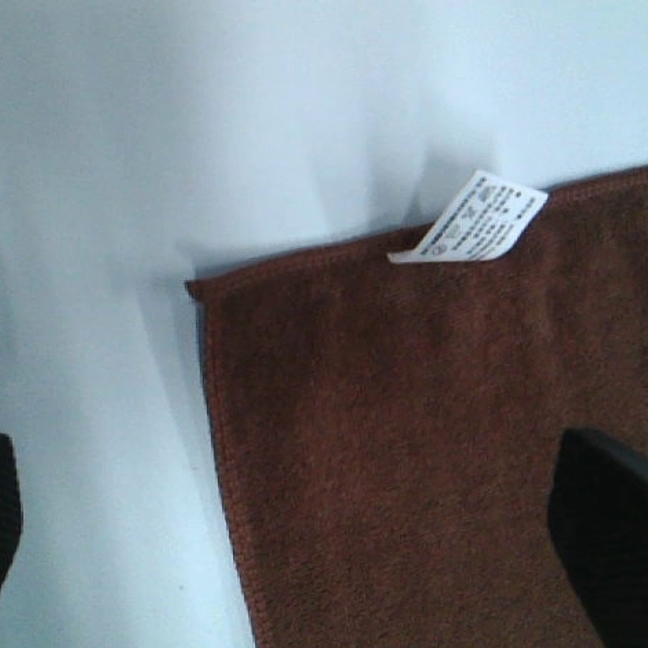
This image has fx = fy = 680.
distance, fingertips to the dark reddish-brown towel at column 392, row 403 ... 73 millimetres
